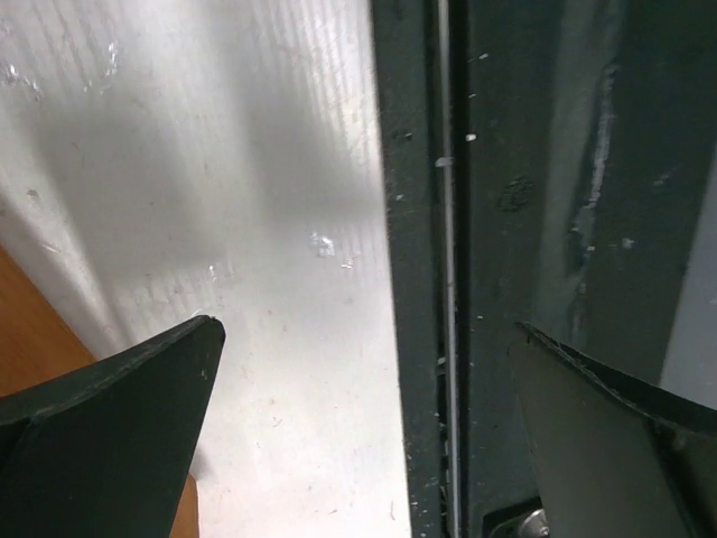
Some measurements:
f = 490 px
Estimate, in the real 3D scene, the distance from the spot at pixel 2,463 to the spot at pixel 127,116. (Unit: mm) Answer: roughly 111 millimetres
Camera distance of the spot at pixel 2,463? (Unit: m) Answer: 0.066 metres.
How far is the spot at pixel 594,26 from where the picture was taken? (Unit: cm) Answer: Roughly 18.0 centimetres from the viewpoint.
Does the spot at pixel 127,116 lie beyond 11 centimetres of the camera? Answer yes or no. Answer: Yes.
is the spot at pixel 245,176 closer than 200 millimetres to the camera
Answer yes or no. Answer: Yes.
